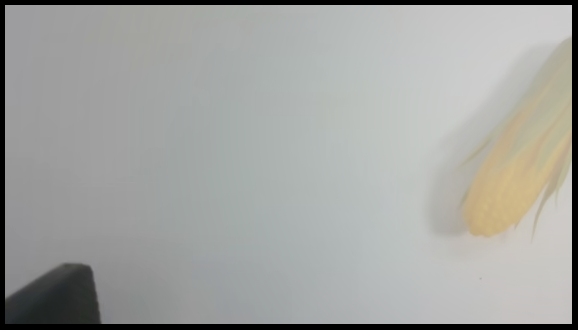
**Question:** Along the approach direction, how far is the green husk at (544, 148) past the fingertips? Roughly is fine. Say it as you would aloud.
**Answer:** twenty-five centimetres

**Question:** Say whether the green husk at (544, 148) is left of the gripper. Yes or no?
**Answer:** no

